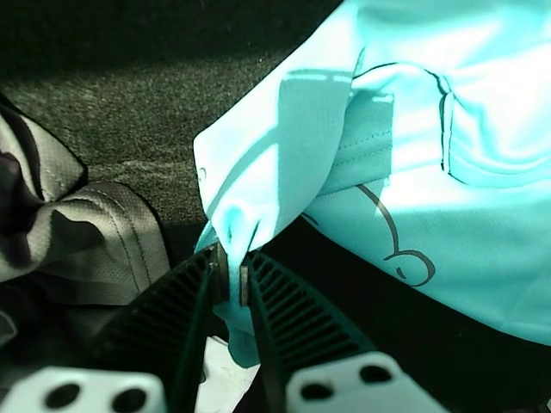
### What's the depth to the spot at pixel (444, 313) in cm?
~22 cm

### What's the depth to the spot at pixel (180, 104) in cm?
~15 cm

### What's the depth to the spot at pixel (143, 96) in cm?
~15 cm

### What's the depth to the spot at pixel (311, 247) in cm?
~19 cm

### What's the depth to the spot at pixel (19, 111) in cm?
~14 cm

